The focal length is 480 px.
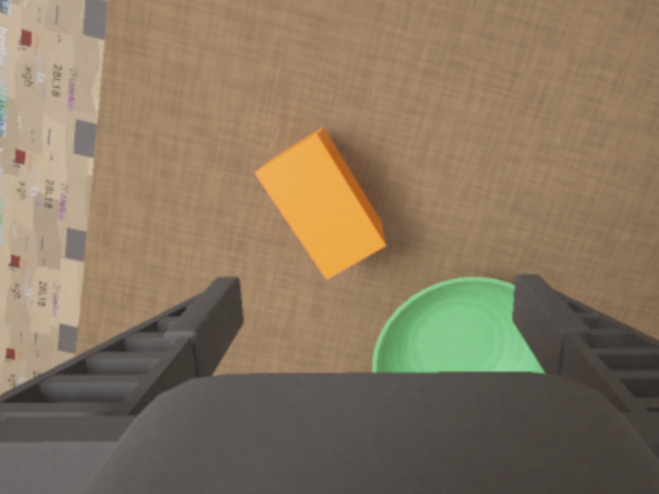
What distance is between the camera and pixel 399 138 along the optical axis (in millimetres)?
371

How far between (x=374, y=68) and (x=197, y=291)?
23.0 centimetres

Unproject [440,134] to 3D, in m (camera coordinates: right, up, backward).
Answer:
(0.086, 0.087, -0.368)

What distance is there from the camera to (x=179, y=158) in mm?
385

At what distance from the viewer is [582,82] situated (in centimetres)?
35.0

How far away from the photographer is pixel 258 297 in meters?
0.417

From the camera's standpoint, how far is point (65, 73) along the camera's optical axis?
1180 millimetres

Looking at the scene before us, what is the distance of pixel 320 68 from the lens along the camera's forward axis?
0.359 m

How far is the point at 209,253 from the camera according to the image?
408 mm

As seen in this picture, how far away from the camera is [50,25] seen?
3.773ft

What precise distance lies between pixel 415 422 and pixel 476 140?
356 millimetres

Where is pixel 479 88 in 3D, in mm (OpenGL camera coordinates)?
(114, 120, -356)
